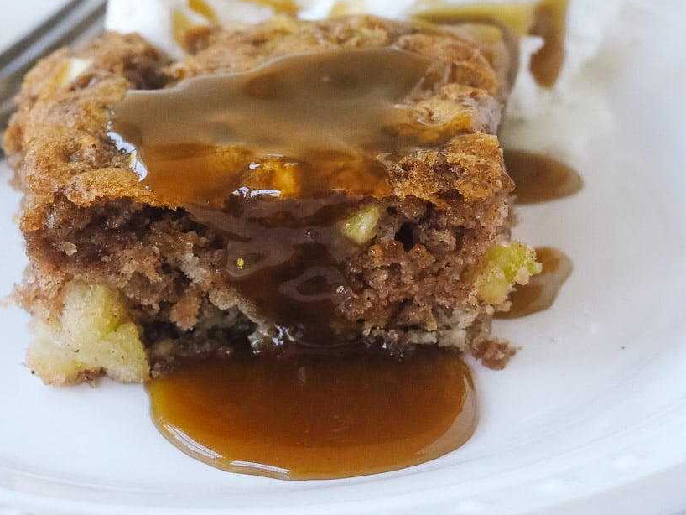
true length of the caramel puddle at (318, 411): 1.8 inches.
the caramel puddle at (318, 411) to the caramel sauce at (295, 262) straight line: 0.9 inches.
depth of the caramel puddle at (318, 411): 11.9 inches.
